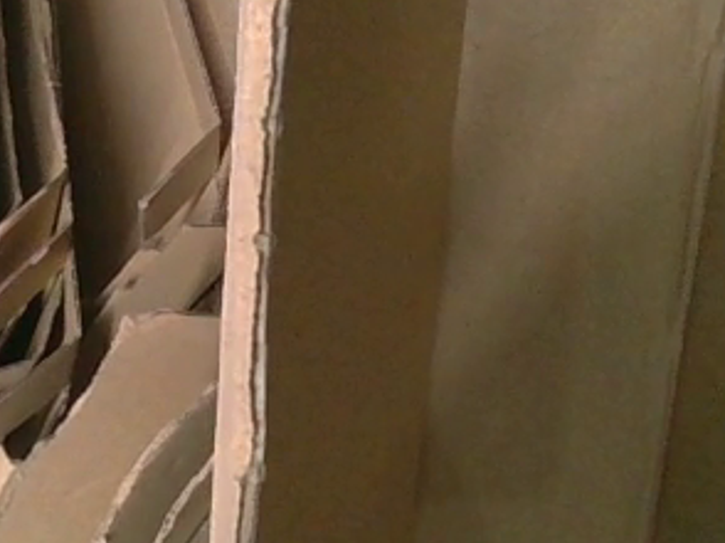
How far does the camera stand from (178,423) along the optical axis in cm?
25.7

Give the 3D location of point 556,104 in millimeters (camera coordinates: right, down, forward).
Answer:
(38, -33, 202)

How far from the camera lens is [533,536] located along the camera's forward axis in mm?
218

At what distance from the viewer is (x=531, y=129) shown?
20.2 cm

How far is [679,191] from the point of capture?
21.0 centimetres

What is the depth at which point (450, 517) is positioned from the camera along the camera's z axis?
0.214 metres

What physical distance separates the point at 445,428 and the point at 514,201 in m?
0.050

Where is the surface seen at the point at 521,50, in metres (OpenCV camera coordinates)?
(0.031, -0.043, 0.199)

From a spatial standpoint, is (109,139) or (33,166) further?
(109,139)

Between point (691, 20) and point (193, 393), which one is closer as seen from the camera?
point (691, 20)

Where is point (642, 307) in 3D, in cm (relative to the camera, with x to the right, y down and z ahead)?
(5.8, 0.8, 21.1)

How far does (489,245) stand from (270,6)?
0.132 m

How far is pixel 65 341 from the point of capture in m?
0.319

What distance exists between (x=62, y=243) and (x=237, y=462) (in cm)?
24.0

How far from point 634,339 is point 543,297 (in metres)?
0.022

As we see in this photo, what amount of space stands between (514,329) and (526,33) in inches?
2.36

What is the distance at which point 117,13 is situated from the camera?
1.270ft

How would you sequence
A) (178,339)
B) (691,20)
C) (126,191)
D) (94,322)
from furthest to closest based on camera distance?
(126,191), (94,322), (178,339), (691,20)

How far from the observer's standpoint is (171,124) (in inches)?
13.46

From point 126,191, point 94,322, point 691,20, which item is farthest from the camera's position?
point 126,191

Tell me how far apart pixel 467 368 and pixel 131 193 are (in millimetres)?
201

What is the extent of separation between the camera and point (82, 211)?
39.5cm
